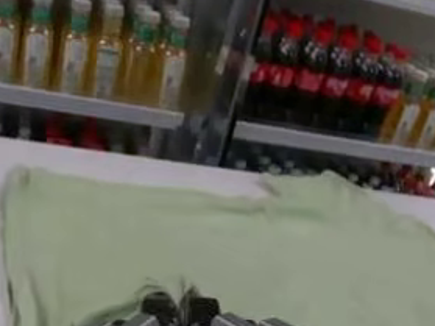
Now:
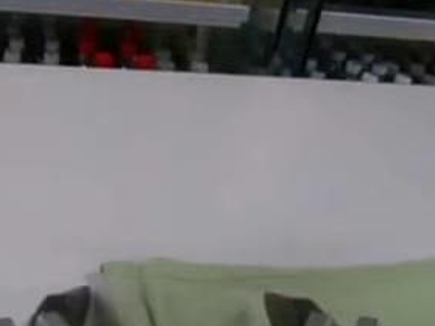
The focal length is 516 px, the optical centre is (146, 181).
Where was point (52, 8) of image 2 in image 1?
[27, 102]
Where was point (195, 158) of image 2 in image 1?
[88, 197]
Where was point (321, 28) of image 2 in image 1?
[242, 135]
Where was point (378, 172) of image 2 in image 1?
[211, 218]
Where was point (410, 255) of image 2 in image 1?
[208, 260]
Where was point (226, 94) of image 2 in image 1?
[126, 164]
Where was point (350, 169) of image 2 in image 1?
[192, 214]
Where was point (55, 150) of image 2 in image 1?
out of view
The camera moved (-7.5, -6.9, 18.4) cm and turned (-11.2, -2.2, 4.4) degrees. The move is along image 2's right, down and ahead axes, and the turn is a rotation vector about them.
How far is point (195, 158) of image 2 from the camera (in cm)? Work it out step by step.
Match in image 1: (88, 197)
Lens distortion: small
Corrected for the turn = (88, 197) rotated by (11.2, 2.2, -4.4) degrees = (105, 99)
Parallax in x = 105 - 195 = -90 px
Pixels from centre = 105 - 146 = -41 px
Depth = (focal length × move right - pixels from centre × move ahead) / parallax = (516 × (-7.5) - (-41) × 18.4) / (-90) = (-3870 - (-754.4)) / (-90) = -3115.6 / (-90) = 34.6 cm
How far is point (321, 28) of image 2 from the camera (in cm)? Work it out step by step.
Match in image 1: (242, 135)
Lens distortion: small
Corrected for the turn = (242, 135) rotated by (11.2, 2.2, -4.4) degrees = (259, 21)
Parallax in x = 259 - 321 = -62 px
Pixels from centre = 259 - 146 = 113 px
Depth = (focal length × move right - pixels from centre × move ahead) / parallax = (516 × (-7.5) - 113 × 18.4) / (-62) = (-3870 - 2079.2) / (-62) = -5949.2 / (-62) = 96.0 cm
